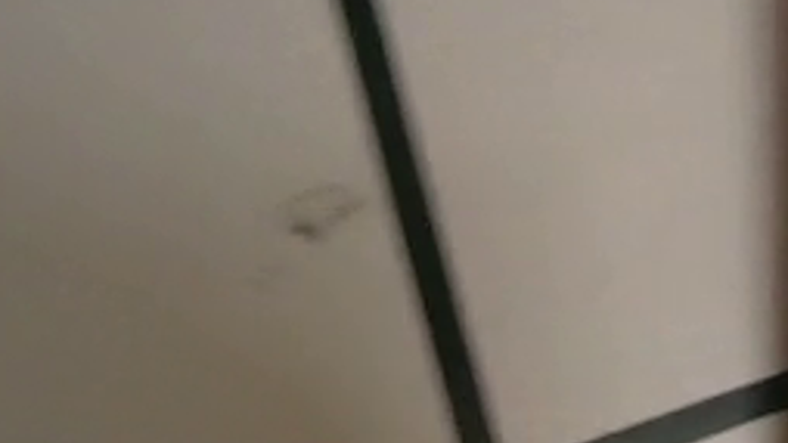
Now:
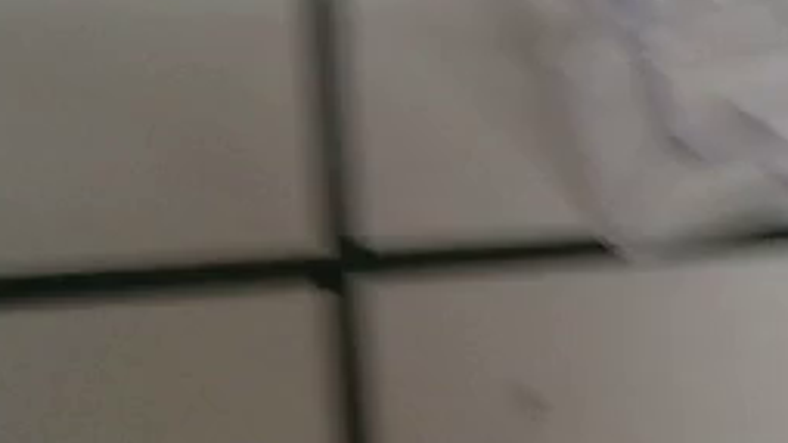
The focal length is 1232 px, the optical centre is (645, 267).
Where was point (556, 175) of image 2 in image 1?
out of view
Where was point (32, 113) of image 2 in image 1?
out of view
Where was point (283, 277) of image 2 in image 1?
out of view
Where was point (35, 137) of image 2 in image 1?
out of view
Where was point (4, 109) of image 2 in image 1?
out of view
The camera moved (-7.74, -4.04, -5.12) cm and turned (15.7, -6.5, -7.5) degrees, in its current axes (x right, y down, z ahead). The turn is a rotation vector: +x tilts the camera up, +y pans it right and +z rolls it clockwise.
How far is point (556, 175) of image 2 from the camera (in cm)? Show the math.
In image 1: out of view, so can't triangulate
Estimated depth ≈ 15.0 cm
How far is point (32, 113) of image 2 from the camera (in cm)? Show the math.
In image 1: out of view, so can't triangulate
Estimated depth ≈ 13.5 cm
